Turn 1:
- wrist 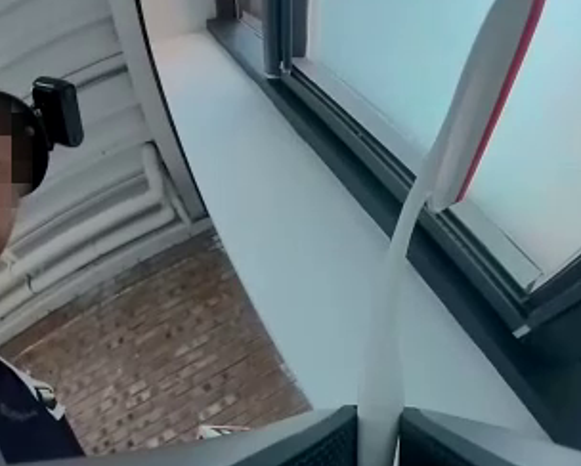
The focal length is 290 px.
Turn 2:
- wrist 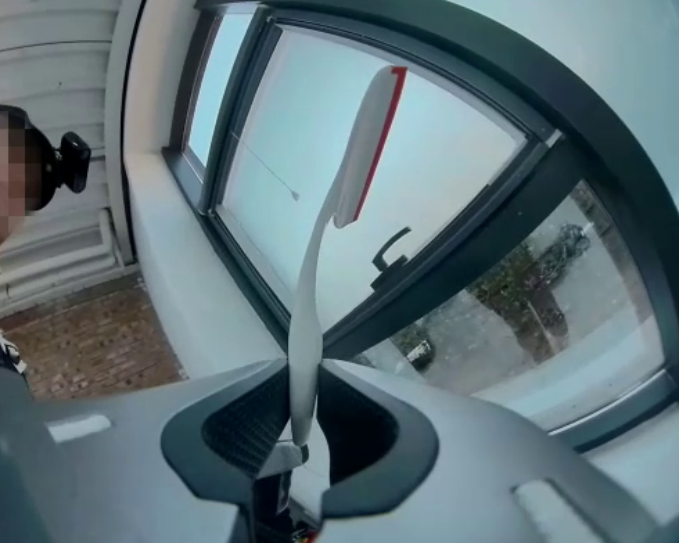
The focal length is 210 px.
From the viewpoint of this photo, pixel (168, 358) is 45 in away.
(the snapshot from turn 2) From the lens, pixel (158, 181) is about 31 in away.
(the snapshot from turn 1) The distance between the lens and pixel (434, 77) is 15 in.
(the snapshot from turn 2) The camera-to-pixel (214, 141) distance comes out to 23 in.
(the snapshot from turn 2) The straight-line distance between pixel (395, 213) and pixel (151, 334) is 69 in.
